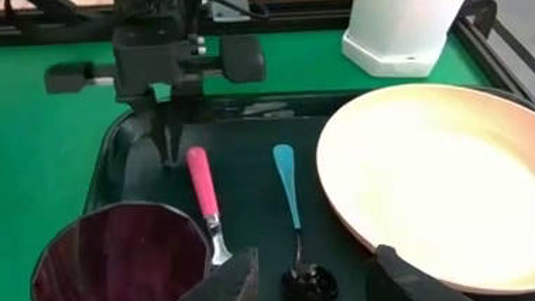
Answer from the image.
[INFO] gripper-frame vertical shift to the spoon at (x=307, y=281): 12.7 cm down
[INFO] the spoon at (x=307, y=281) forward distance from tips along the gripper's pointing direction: 20.5 cm
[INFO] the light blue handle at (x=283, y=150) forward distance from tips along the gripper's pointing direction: 34.6 cm
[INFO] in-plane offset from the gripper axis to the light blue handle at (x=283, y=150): 0.6 cm left, 6.4 cm down
